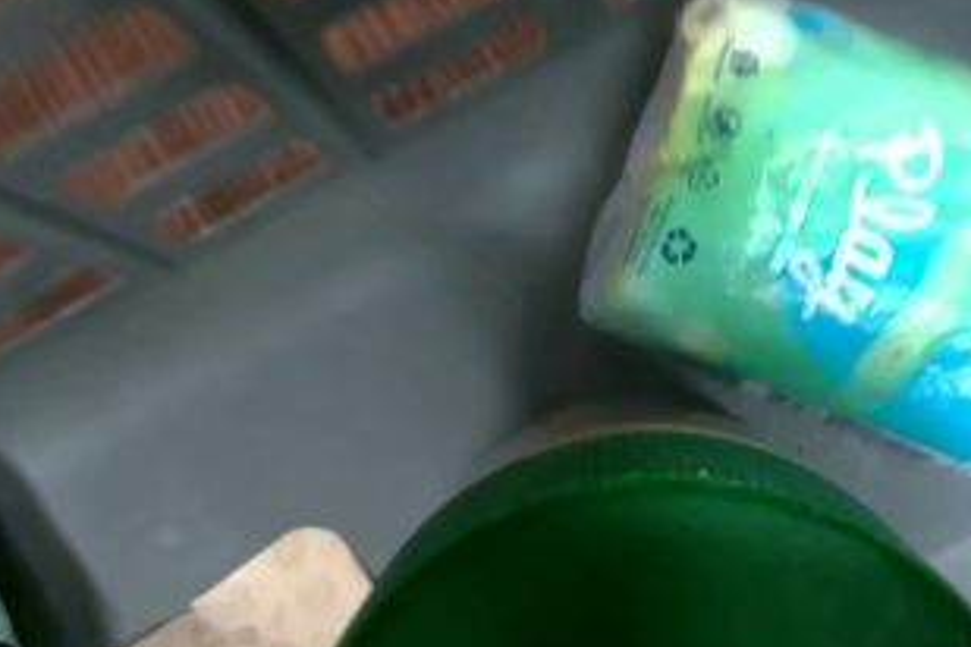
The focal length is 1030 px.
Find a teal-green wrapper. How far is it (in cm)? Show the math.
Location: (894, 237)
Opposite edges: (830, 409), (962, 66)
Apparent size = √((962 − 830)² + (409 − 66)²) = 368 px
Actual size ≈ 4.9 cm
Distance = focal length × actual size / apparent size = 1030 × 4.9 / 368 = 13.7 cm
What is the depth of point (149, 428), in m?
0.171
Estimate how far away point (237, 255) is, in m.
0.163
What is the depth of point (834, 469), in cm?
16.7
